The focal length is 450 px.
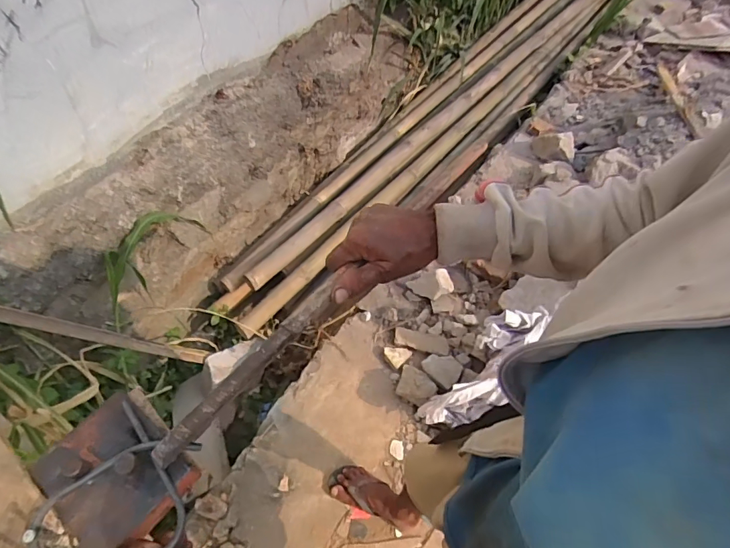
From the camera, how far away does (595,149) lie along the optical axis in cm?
206.0

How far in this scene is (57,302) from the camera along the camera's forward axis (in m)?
1.246

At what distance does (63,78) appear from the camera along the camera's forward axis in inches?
38.10

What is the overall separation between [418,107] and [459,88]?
0.997 ft

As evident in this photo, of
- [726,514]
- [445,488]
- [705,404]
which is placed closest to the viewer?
[726,514]

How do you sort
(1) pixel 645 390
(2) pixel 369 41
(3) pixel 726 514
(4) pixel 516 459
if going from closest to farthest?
(3) pixel 726 514, (1) pixel 645 390, (4) pixel 516 459, (2) pixel 369 41

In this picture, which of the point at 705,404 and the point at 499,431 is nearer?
the point at 705,404

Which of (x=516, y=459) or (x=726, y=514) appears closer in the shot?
(x=726, y=514)

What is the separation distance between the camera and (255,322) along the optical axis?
5.638ft

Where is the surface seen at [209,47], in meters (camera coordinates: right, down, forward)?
(-0.479, -0.693, 1.287)

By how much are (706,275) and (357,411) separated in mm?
1258

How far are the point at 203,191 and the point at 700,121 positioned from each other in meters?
1.968

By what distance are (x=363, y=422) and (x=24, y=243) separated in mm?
1084

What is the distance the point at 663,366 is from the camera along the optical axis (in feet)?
0.796

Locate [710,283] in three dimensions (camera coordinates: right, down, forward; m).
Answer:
(0.165, 0.003, 0.237)

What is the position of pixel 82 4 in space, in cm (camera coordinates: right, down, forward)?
(-64.1, -61.0, 91.3)

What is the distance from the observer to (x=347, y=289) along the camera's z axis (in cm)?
44.5

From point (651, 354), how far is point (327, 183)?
186.6 centimetres

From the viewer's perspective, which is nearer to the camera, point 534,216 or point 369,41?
point 534,216

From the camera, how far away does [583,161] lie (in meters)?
2.026

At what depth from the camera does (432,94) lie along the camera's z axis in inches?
94.53

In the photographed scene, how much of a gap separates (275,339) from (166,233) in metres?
1.219

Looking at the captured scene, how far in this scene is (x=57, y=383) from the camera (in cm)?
129.4
